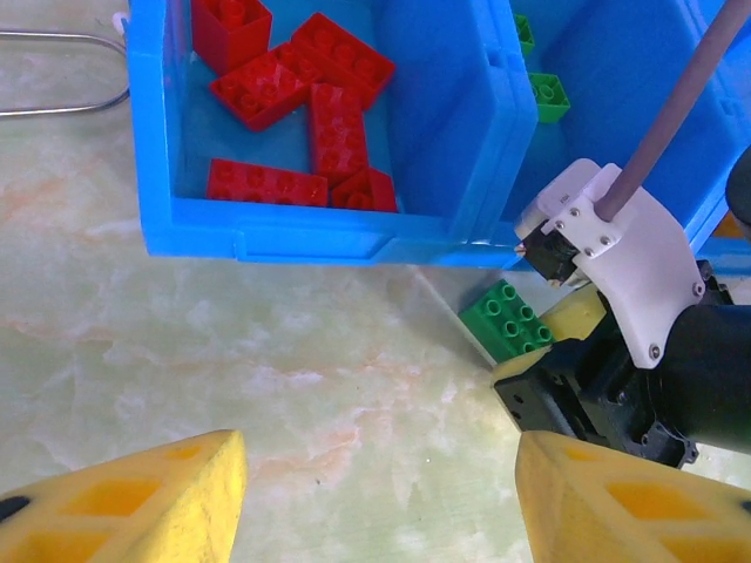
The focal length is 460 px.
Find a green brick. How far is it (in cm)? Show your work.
Position in the image: (501, 321)
Edge pixels: (484, 346), (530, 307)
Size in pixels = sqrt((530 - 484)**2 + (346 - 307)**2) = 60 px
True size ~ 3.6 cm
Depth = focal length * true size / size in pixels = 460 * 3.6 / 60 = 27.6 cm
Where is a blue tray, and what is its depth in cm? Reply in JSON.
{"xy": [465, 151], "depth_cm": 21.9}
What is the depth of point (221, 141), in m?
0.27
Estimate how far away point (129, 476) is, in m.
0.07
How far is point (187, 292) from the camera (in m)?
0.24
